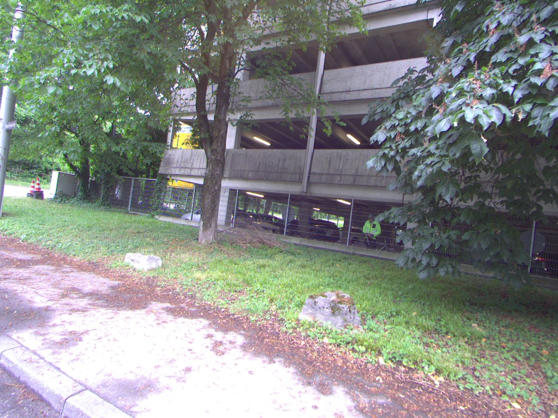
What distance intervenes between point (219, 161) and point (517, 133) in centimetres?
696

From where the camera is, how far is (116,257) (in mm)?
7044

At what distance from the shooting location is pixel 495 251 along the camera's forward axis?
165 inches

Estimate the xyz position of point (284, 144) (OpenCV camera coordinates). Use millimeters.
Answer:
(313, -3471, 19445)

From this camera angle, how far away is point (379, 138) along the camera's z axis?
4.38 metres

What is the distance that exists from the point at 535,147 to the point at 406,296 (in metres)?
2.80

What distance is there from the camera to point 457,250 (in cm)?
500

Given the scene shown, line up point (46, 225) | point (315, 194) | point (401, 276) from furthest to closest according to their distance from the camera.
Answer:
1. point (315, 194)
2. point (46, 225)
3. point (401, 276)

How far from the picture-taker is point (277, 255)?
27.2 ft

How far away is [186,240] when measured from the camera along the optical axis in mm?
9700

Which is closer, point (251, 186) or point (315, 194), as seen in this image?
point (315, 194)

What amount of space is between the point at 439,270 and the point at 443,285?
2205 millimetres

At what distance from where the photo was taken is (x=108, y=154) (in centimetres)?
1912

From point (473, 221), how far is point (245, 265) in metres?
4.15

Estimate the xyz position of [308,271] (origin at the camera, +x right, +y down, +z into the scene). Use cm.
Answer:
(58, 120, 680)

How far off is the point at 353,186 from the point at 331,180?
752mm

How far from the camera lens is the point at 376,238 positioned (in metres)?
11.7

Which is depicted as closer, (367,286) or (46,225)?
(367,286)

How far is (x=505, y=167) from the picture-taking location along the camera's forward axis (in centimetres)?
382

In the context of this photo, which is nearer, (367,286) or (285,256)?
(367,286)

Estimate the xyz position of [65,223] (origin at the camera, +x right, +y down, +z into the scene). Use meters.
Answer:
(-6.64, 0.45, 10.72)

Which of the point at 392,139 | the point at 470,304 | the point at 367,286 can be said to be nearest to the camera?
the point at 392,139

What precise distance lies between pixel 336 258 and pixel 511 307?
4019 millimetres
